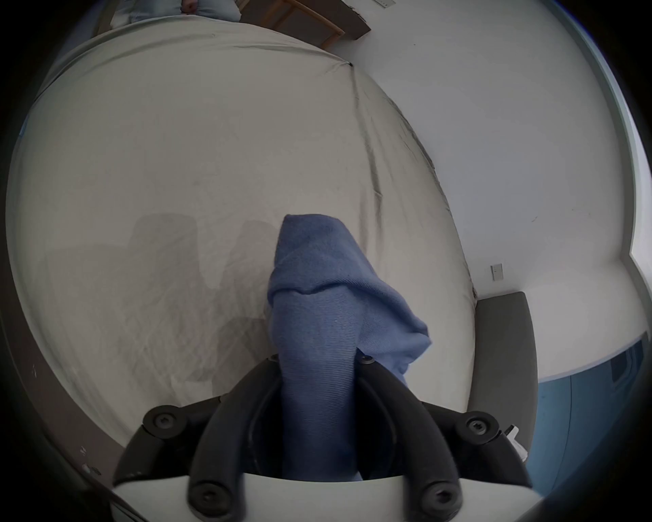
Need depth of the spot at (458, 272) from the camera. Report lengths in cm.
83.4 cm
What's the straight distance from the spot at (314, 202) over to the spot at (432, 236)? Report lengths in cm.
48.5 cm
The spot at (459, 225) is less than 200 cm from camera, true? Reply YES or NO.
YES
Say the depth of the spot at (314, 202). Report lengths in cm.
20.8 cm
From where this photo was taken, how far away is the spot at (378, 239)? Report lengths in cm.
28.6 cm
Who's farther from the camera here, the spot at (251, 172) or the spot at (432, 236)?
the spot at (432, 236)
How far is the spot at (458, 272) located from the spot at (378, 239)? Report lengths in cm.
80.9 cm
